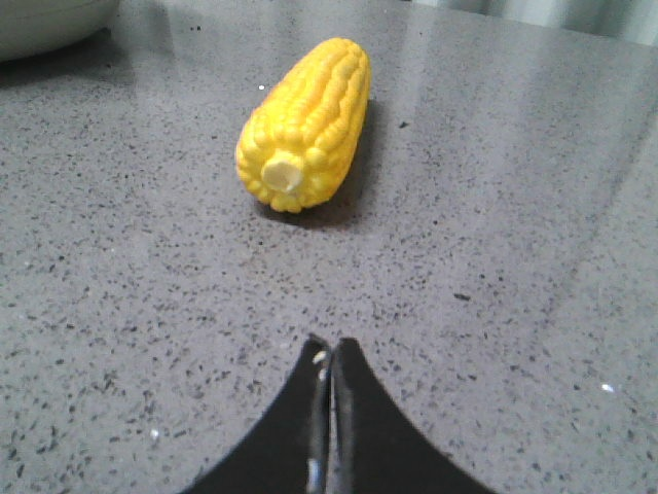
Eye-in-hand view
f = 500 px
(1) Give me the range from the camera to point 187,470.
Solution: 134 millimeters
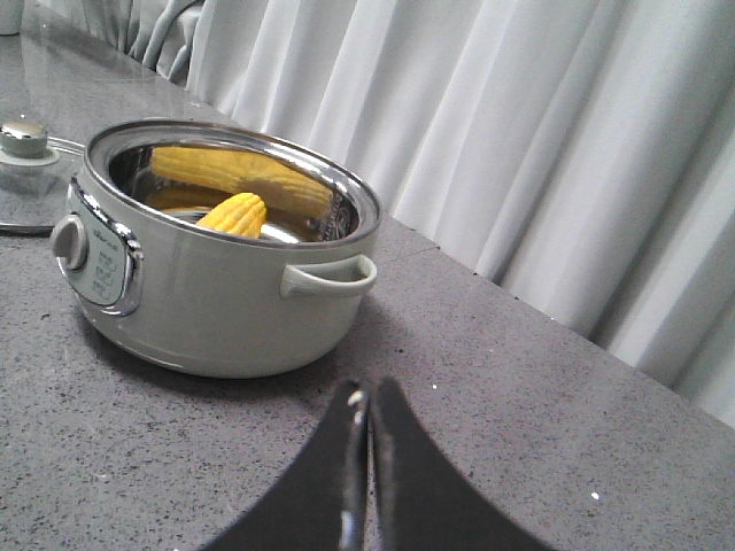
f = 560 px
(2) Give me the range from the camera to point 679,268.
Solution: 620 millimeters
